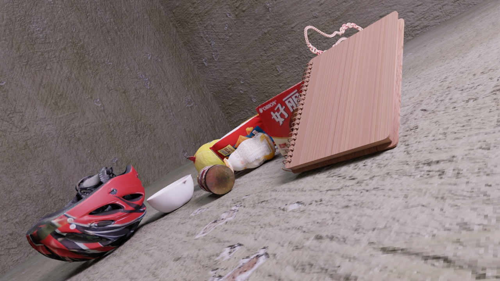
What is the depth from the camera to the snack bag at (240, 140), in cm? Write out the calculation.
Edges: (211, 150), (262, 121)
Real size across the line of sight ≈ 13.2 cm
Size in pixels = √((262 - 211)² + (150 - 121)²) = 59 px
Focal length ≈ 360 px
Depth = focal length · real size / size in pixels = 360 · 13.2 / 59 = 80.5 cm
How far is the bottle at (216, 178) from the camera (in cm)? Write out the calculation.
Edges: (197, 179), (235, 179)
Real size across the line of sight ≈ 7.5 cm
Size in pixels = 235 - 197 = 38 px
Depth = focal length · real size / size in pixels = 360 · 7.5 / 38 = 71.1 cm
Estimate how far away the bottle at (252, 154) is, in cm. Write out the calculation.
Edges: (227, 166), (272, 141)
Real size across the line of sight ≈ 10.8 cm
Size in pixels = √((272 - 227)² + (166 - 141)²) = 51 px
Depth = focal length · real size / size in pixels = 360 · 10.8 / 51 = 76.2 cm
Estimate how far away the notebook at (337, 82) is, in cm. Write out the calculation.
Edges: (395, 11), (284, 168)
Real size across the line of sight ≈ 26.6 cm
Size in pixels = √((395 - 284)² + (168 - 11)²) = 192 px
Depth = focal length · real size / size in pixels = 360 · 26.6 / 192 = 49.9 cm
